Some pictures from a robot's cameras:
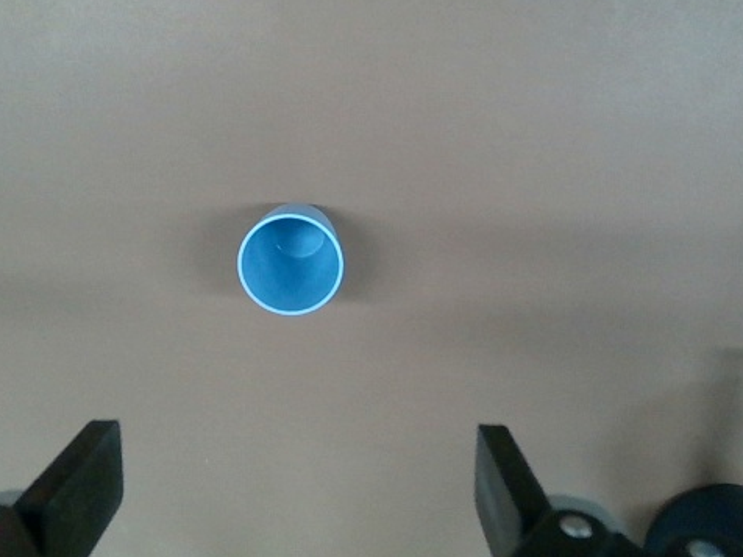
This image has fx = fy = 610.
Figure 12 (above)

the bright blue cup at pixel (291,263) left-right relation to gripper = left
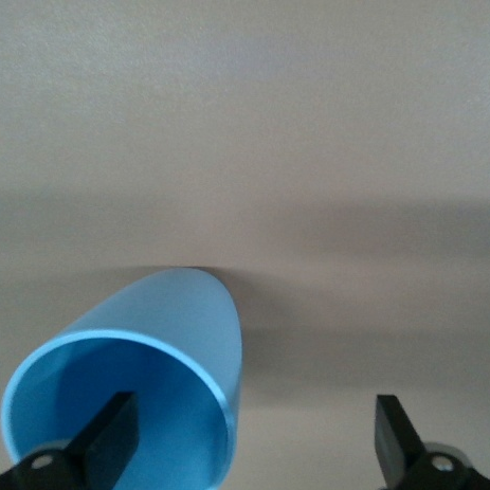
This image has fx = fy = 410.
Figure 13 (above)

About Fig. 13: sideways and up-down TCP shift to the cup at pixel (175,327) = left 3 cm, up 4 cm
